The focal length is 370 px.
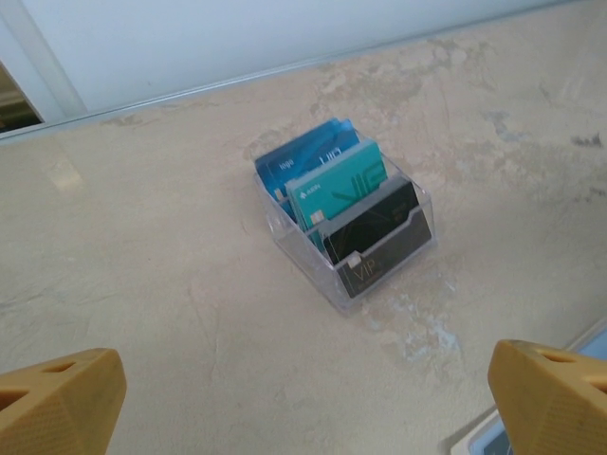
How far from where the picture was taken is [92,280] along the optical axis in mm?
319

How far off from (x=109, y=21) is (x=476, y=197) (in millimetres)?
508

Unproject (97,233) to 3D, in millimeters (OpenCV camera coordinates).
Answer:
(-194, 8, 352)

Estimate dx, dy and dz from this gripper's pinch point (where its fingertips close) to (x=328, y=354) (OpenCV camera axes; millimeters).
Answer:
(20, 58, 171)

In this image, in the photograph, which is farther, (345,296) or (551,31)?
(551,31)

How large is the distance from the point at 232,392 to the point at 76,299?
0.161 m

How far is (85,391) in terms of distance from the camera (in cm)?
8.0

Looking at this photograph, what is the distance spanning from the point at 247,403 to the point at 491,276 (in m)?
0.210

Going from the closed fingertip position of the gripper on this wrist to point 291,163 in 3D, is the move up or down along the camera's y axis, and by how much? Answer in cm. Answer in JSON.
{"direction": "up", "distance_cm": 8.3}

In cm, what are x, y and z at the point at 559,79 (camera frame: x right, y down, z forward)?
(32.4, -18.2, 45.6)

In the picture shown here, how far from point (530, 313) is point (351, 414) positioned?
0.153m

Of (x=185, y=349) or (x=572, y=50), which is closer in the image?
(x=185, y=349)

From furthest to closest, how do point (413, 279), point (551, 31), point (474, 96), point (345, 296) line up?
point (551, 31) > point (474, 96) > point (413, 279) > point (345, 296)

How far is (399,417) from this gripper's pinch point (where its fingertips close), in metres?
0.180

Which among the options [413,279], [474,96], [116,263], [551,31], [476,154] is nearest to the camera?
[413,279]

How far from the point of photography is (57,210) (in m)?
0.375

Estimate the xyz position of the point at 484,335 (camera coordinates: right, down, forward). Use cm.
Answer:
(13.3, 8.0, 26.5)

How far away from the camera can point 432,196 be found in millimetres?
350

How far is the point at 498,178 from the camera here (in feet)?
1.178

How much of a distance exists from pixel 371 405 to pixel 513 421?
17.2 centimetres

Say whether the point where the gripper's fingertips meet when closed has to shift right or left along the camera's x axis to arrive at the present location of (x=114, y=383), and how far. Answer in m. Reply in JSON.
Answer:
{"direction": "left", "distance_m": 0.047}

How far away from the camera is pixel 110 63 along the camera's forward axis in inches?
20.75

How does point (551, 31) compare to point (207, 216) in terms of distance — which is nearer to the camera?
point (207, 216)

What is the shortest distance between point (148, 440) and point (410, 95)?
1.442ft

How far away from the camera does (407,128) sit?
1.365 ft

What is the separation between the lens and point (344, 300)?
26.9 cm

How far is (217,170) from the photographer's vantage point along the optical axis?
0.395 m
